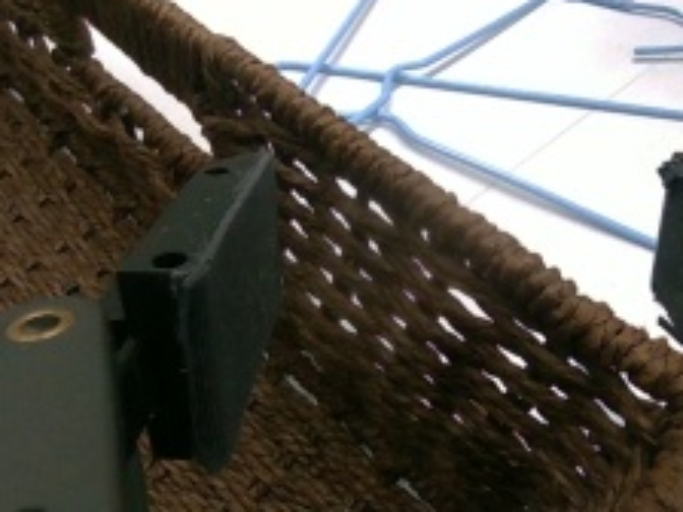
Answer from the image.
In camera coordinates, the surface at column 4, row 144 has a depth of 30.4 cm.
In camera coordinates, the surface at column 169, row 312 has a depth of 7.8 cm.
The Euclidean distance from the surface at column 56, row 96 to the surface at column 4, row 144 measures 5.4 cm.
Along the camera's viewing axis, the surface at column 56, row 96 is 26.6 cm out.
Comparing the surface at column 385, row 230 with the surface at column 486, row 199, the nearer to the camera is the surface at column 385, row 230.
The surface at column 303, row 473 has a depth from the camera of 21.5 cm.
